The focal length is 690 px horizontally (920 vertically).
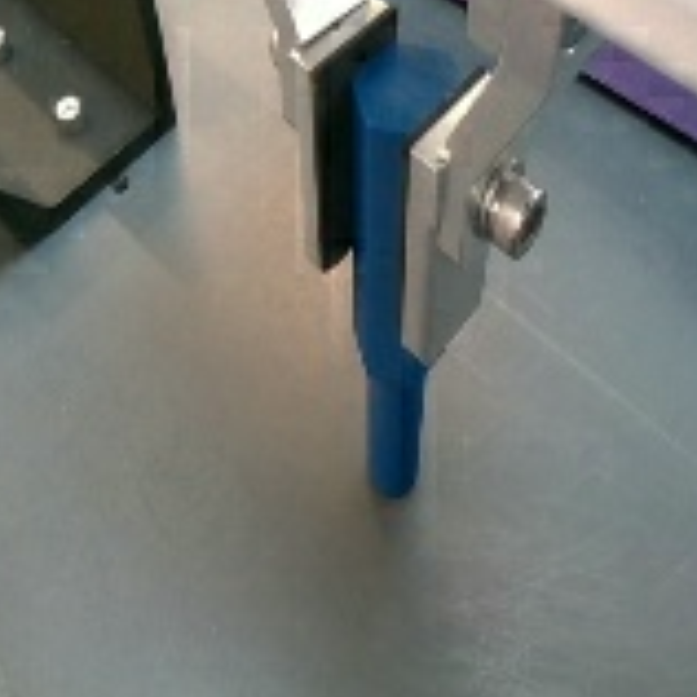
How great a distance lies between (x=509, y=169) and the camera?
0.12 m

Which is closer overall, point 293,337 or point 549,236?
point 293,337

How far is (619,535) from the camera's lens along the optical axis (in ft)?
0.64

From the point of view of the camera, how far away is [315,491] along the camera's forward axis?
201mm

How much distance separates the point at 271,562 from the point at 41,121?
165 millimetres

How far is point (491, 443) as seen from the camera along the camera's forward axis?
0.21 m

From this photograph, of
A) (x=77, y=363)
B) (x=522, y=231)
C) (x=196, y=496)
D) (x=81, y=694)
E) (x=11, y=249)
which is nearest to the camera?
(x=522, y=231)

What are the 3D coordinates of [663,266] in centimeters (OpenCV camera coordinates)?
(11.0, -2.1, 24.1)

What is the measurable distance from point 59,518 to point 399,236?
12.4cm

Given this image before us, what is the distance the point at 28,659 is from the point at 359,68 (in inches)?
5.57

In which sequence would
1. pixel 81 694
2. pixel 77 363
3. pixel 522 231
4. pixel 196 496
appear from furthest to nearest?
pixel 77 363 → pixel 196 496 → pixel 81 694 → pixel 522 231

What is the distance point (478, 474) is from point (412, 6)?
0.579 ft

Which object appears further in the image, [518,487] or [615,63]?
[615,63]

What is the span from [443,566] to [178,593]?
7.4cm

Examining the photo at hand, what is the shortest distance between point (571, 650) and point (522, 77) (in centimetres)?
12.4

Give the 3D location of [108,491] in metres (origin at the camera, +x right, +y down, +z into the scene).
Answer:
(-0.071, 0.032, 0.202)

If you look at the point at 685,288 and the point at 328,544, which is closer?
the point at 328,544

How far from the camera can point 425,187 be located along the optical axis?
0.12 metres

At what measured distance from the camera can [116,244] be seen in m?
0.25

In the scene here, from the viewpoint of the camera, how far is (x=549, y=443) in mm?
209

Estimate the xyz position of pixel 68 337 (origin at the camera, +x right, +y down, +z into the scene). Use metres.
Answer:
(-0.092, -0.003, 0.228)

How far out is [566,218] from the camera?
252 millimetres

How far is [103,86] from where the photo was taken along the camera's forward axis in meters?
0.28
